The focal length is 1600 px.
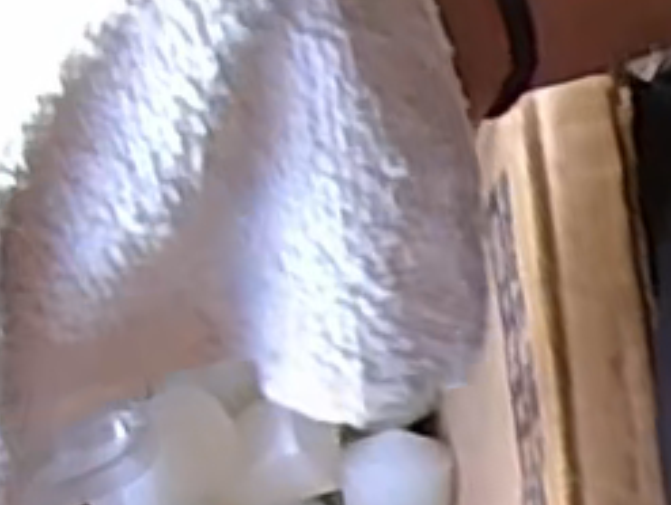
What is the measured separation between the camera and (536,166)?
410 millimetres

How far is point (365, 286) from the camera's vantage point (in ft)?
0.989

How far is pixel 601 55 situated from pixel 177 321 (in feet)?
0.381

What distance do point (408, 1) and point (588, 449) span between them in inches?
5.74

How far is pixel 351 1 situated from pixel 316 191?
4.0 cm

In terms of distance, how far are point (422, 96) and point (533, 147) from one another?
13.0cm

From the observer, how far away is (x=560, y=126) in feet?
1.347

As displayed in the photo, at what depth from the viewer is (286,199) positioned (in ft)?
0.958

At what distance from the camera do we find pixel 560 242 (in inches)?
15.72

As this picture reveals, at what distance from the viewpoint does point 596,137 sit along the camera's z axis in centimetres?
40.8

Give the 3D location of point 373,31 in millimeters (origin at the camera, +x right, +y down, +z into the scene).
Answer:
(6, -37, 270)

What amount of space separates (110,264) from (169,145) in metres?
0.032

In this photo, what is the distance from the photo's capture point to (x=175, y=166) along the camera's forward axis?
0.269m

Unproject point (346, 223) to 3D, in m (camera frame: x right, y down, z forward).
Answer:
(0.002, -0.005, 0.291)

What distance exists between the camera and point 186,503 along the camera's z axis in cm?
51.4

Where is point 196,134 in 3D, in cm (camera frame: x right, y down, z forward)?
(-2.3, -2.0, 26.5)

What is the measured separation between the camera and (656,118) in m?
0.433
